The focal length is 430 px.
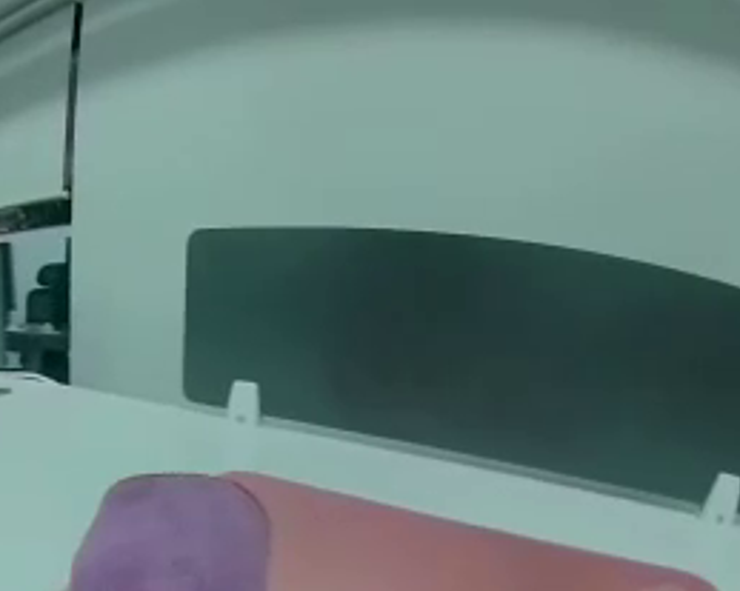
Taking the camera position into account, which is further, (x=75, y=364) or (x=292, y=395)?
(x=75, y=364)

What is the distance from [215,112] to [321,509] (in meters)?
0.794

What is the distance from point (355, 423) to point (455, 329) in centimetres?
15.4

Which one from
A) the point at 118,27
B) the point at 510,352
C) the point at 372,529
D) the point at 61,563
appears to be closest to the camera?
the point at 61,563

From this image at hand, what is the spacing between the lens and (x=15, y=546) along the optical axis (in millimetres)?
172

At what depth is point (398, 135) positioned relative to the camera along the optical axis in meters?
0.802

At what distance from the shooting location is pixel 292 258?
1.723 ft

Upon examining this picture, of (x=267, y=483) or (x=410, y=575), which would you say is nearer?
(x=410, y=575)

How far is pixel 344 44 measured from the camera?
820mm

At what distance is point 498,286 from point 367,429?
8.37 inches

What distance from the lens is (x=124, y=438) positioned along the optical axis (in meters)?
0.401

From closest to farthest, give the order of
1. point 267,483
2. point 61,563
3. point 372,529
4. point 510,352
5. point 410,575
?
1. point 61,563
2. point 410,575
3. point 372,529
4. point 267,483
5. point 510,352

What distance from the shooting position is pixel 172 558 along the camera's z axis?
9.4 centimetres

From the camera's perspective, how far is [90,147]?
87.8cm

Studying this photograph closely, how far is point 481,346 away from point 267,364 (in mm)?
246

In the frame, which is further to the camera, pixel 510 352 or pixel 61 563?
pixel 510 352

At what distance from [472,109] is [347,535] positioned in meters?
0.716

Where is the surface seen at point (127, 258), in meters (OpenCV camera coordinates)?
(-0.508, -0.105, 0.856)

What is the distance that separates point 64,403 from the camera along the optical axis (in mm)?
485

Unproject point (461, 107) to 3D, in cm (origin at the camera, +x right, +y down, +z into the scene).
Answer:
(16.5, -31.4, 79.2)

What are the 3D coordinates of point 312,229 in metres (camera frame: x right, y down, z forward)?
(-0.063, -0.077, 0.523)

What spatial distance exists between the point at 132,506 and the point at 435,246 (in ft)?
1.451

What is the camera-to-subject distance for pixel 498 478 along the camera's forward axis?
48.2 centimetres
